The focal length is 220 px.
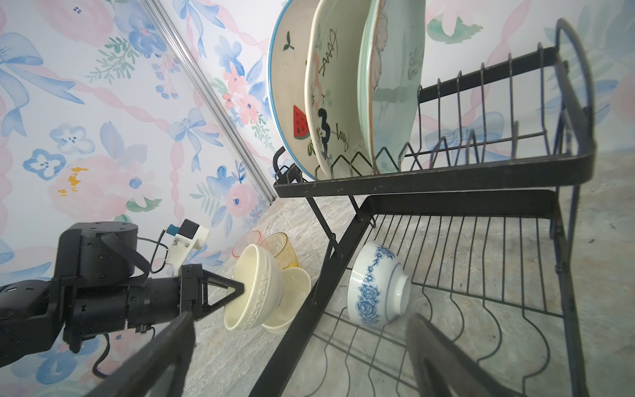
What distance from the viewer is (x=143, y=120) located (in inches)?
25.58

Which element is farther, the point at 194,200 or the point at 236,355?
the point at 194,200

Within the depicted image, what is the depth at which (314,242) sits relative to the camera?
1.906 ft

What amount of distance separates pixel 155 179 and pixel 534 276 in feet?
2.751

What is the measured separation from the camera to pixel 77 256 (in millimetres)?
249

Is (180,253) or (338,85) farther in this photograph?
(180,253)

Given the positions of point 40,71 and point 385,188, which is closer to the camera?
point 385,188

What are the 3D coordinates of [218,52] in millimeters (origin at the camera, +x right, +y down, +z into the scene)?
(-256, -430, 698)

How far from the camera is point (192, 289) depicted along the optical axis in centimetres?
30.2

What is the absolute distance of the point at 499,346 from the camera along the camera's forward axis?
0.260 m

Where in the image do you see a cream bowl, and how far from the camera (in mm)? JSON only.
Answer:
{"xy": [255, 295], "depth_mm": 289}

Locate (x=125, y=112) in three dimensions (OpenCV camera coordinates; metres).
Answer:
(-0.483, -0.224, 0.617)

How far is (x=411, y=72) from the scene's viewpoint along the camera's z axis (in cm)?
28.6

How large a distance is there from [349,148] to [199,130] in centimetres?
67.9

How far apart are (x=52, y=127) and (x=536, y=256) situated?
939 mm

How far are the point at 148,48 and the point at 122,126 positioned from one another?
0.833ft

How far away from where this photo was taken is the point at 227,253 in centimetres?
82.1

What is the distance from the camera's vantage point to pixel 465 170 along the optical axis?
0.147m
